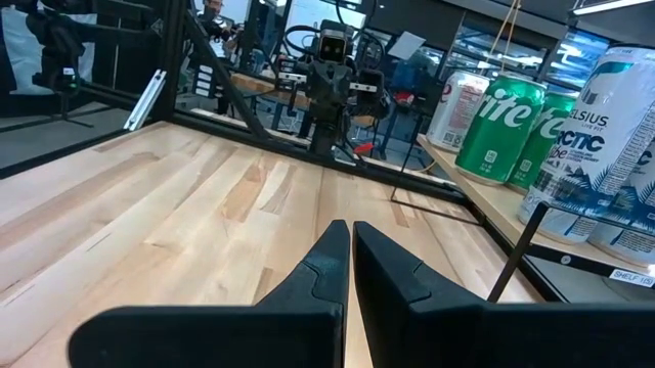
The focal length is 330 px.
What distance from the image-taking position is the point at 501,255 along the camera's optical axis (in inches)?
22.24

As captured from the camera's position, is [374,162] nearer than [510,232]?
No

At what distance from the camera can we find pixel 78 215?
352mm

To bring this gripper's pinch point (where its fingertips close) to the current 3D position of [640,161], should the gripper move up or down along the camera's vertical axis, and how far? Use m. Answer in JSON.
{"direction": "up", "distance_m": 0.034}

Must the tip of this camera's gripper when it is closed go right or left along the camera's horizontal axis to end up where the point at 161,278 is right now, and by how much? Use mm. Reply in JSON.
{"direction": "left", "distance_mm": 163}

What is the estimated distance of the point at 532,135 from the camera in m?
0.396

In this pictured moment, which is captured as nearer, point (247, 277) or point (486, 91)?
point (247, 277)

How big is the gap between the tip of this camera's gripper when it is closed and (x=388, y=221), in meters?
0.470

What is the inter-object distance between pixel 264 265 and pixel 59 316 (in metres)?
0.178

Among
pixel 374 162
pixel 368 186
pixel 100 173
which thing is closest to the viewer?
pixel 100 173

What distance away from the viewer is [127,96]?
0.755m

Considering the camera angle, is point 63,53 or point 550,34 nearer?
point 63,53

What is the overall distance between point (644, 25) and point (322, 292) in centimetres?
563.4

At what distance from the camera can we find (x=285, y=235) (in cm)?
43.2

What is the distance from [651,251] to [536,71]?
483.7cm

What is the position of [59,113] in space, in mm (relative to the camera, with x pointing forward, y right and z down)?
(621, -501, -125)

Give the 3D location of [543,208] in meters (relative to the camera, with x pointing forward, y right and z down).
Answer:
(0.256, 0.170, 0.022)

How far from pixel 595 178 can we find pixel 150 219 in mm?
436

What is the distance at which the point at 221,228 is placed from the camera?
40.4cm

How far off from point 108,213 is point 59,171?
122 millimetres

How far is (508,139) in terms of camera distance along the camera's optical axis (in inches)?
14.71

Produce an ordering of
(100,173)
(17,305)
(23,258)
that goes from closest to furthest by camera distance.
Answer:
(17,305) < (23,258) < (100,173)

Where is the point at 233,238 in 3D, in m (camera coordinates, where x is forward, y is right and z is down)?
(0.394, -0.108, 0.069)

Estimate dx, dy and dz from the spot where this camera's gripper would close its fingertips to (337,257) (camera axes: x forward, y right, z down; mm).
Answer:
(-33, -8, -1)

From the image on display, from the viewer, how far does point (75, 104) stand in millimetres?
693

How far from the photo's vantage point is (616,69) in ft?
0.819

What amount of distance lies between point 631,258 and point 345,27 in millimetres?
513
